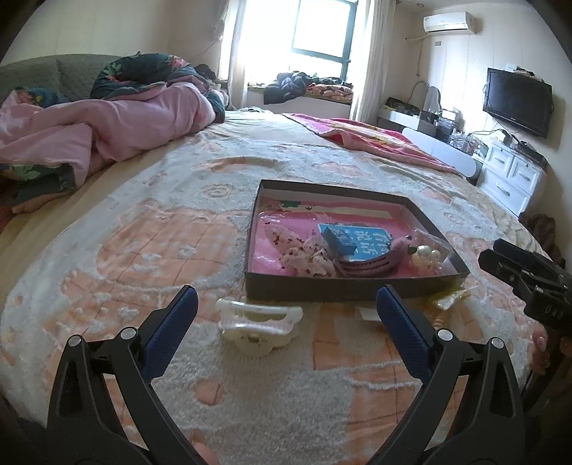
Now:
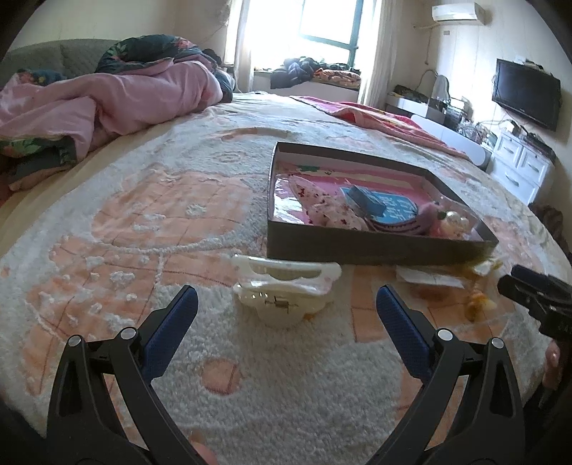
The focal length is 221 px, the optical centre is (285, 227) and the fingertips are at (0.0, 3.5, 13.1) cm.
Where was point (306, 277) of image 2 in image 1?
[274, 319]
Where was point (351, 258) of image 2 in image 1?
[318, 297]
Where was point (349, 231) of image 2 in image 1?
[313, 278]
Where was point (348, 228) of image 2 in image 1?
[311, 276]
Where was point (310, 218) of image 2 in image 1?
[282, 265]
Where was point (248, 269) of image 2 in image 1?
[229, 313]
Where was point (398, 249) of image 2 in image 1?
[360, 290]
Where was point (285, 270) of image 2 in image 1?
[258, 313]
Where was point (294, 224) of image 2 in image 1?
[266, 274]
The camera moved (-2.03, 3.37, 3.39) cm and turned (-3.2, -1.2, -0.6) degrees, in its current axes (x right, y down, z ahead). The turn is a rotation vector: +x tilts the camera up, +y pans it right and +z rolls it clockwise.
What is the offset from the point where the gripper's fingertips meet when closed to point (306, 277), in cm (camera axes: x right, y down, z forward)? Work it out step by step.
Match in image 1: (274, 319)
Lens distortion: small
Corrected for the turn = (274, 319) rotated by (3.2, 1.2, 0.6) degrees = (278, 305)
Parallax in x = 278 - 306 = -28 px
Pixels from centre = 278 - 285 = -7 px
Depth = (focal length * move right - pixels from centre * move ahead) / parallax = (221 * (-2.03) - (-7) * 3.39) / (-28) = (-448.63 - (-23.73)) / (-28) = -424.9 / (-28) = 15.2 cm
Right of the camera = (x - centre x) * depth / focal length = (306 - 285) * 15.2 / 221 = 1.4 cm
Down from the camera = (y - centre y) * depth / focal length = (277 - 227) * 15.2 / 221 = 3.4 cm
From the fingertips = (right, down, depth) - fingertips = (1.4, 3.4, 15.2) - (0.0, 3.5, 13.1) = (1.4, -0.1, 2.1) cm
Between the fingers? no
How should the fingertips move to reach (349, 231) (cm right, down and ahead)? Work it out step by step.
Match in image 1: (313, 278)
Lens distortion: small
Corrected for the turn = (313, 278) rotated by (3.2, 1.2, 0.6) degrees = (317, 266)
Parallax in y = 266 - 231 = 35 px
Pixels from centre = 266 - 227 = 39 px
Depth = (focal length * move down - pixels from centre * move ahead) / parallax = (221 * 3.37 - 39 * 3.39) / 35 = (744.77 - 132.21) / 35 = 612.56 / 35 = 17.5 cm
Right of the camera = (x - centre x) * depth / focal length = (349 - 285) * 17.5 / 221 = 5.1 cm
Down from the camera = (y - centre y) * depth / focal length = (231 - 227) * 17.5 / 221 = 0.3 cm
From the fingertips = (right, down, depth) - fingertips = (5.1, 0.3, 17.5) - (0.0, 3.5, 13.1) = (5.1, -3.2, 4.4) cm
Between the fingers? no
